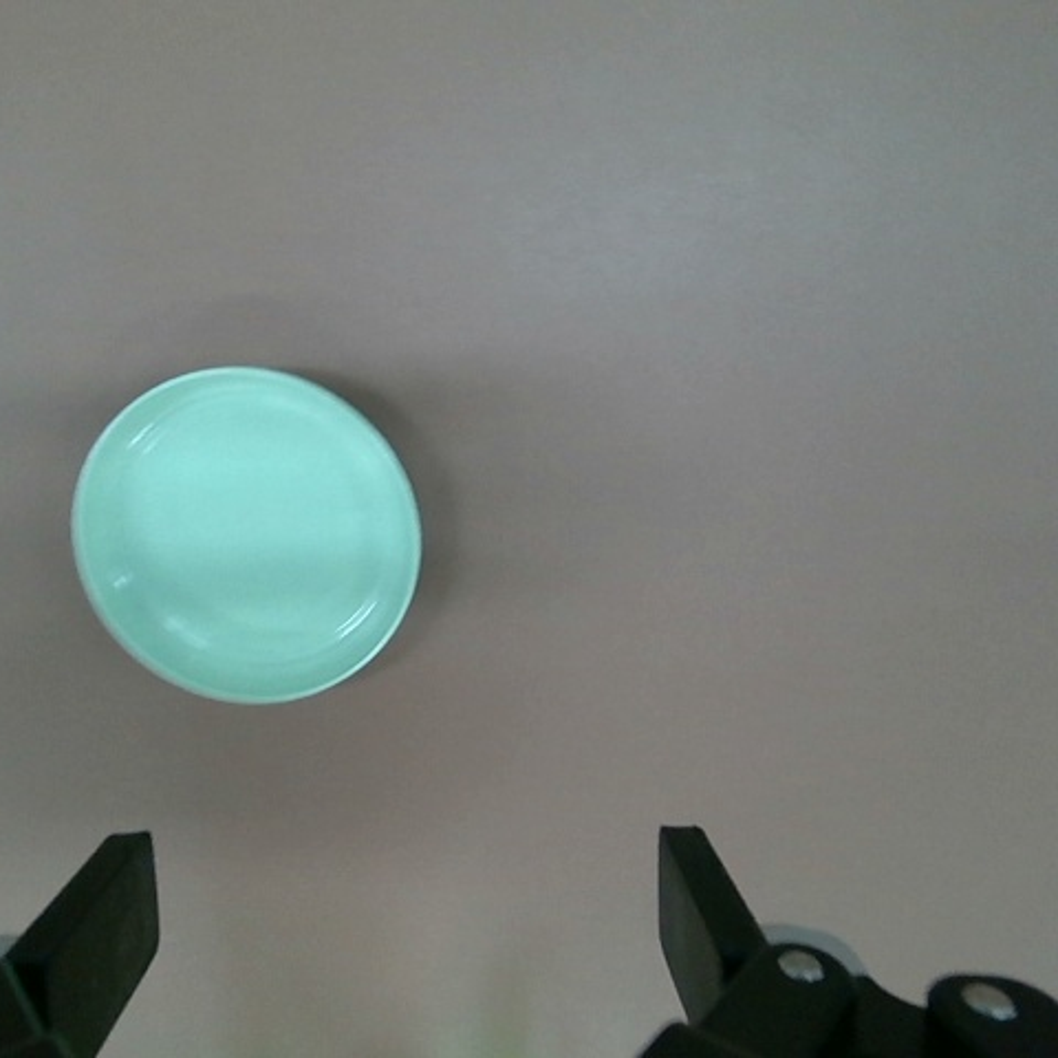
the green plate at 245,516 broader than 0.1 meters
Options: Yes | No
Yes
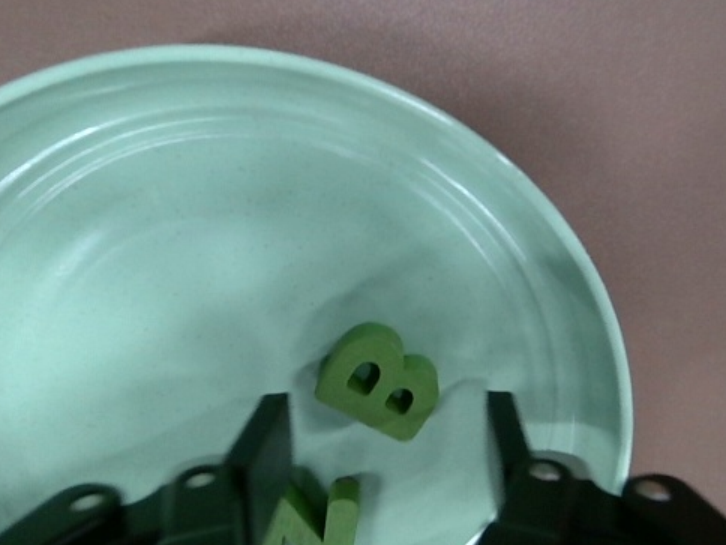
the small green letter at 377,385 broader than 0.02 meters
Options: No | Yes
Yes
